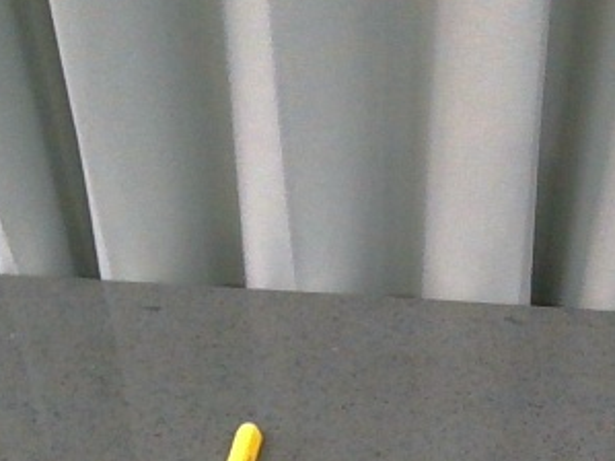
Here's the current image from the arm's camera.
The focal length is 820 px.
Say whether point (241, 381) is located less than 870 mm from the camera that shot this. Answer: Yes.
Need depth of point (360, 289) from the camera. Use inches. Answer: 27.1 in.
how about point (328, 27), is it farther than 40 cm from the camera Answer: Yes.
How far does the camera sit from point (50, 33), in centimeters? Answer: 64.8 cm.
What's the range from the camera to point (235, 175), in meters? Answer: 0.687 m.
